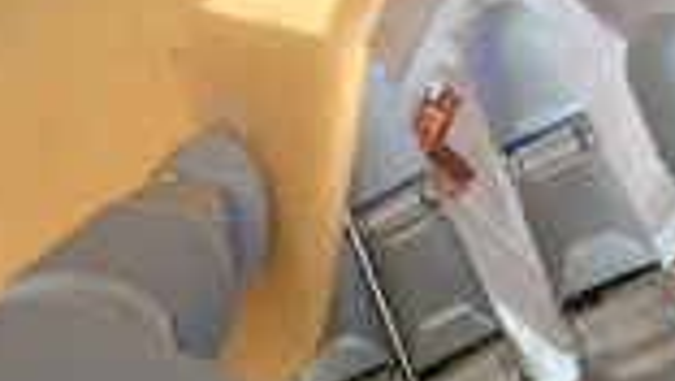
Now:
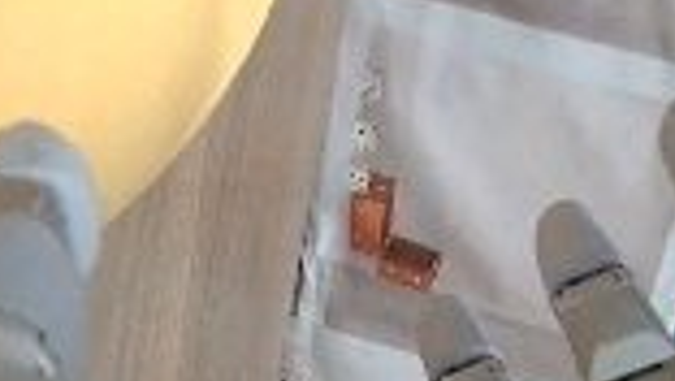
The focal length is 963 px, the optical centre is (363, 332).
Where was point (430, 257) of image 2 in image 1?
[466, 173]
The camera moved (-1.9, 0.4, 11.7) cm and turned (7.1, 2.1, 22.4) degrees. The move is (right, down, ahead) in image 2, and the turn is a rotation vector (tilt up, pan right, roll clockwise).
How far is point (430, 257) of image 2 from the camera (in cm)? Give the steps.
Same point in image 1: (466, 173)
Lens distortion: small, but non-square pixels can throw off triangulation
Estimated depth ≈ 55.9 cm
